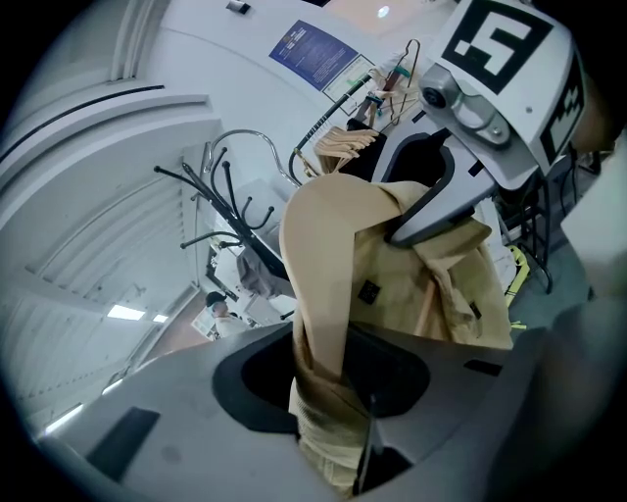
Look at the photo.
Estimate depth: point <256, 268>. 48.0 centimetres
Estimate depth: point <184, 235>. 221.3 centimetres
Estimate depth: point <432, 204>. 9.0 centimetres
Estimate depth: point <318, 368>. 7.1 centimetres
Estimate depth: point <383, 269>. 12.4 centimetres
